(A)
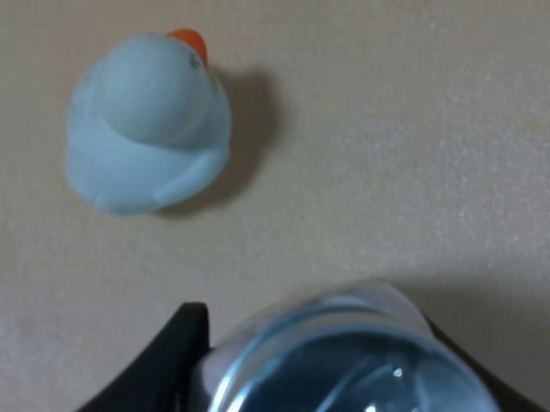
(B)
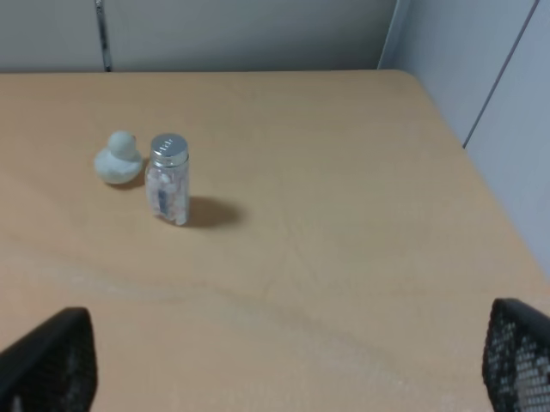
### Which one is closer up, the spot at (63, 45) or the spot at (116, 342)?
The spot at (116, 342).

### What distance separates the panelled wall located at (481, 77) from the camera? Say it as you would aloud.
Five hundred eighty-two millimetres.

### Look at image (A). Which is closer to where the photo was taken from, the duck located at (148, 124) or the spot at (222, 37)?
The duck located at (148, 124).

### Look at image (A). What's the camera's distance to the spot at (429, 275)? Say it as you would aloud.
One hundred seventy-six millimetres.

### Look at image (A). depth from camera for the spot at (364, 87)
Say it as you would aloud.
One hundred seventy-six millimetres.

